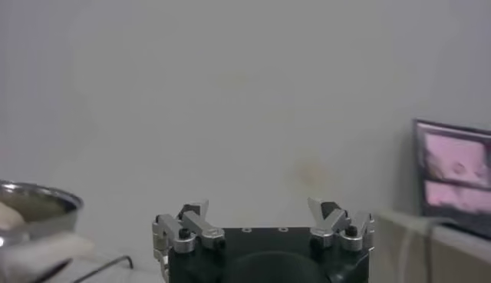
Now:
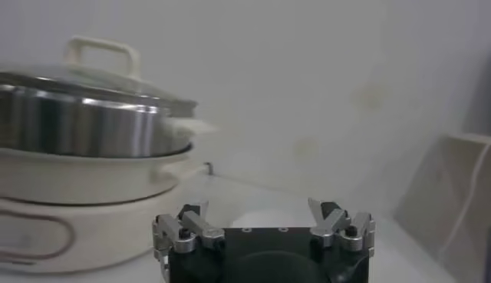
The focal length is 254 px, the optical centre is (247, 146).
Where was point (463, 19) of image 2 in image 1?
[375, 103]
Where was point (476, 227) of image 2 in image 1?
out of view
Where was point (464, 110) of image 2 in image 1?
[390, 186]
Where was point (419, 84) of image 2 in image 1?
[346, 161]
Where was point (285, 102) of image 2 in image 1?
[215, 183]
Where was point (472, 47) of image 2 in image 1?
[387, 127]
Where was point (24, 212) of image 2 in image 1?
out of view
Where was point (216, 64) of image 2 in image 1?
[143, 144]
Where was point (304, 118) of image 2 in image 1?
[236, 199]
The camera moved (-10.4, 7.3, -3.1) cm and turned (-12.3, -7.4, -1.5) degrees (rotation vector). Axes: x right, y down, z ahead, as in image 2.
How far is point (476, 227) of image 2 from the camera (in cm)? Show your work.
Match in image 1: out of view, so can't triangulate
Depth ≈ 49.4 cm
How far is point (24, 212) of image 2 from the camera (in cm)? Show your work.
Match in image 1: out of view, so can't triangulate
Depth ≈ 25.7 cm
